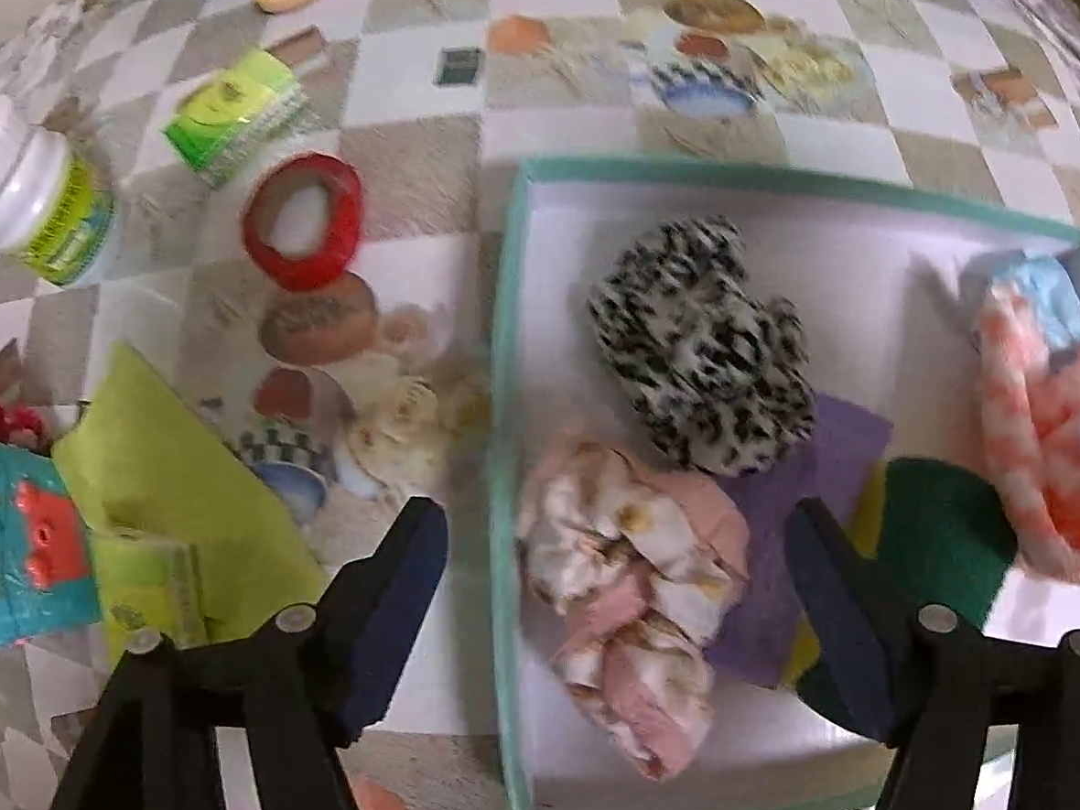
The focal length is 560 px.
Compute the norm of the vector from the leopard-print cloth @ <707, 364> to the lime-green cloth @ <138, 464>. Give it in cm. Don't use digits. Twenty-two centimetres.
The leopard-print cloth @ <707, 364> width? Give it in cm. Don't use digits. Five centimetres.
What depth does the camera see the lime-green cloth @ <138, 464> at? Give it in cm. Don't use digits. Sixteen centimetres.
In this picture, how far from the camera is the red tape roll? Give it in cm. Don't use digits. Eighteen centimetres.
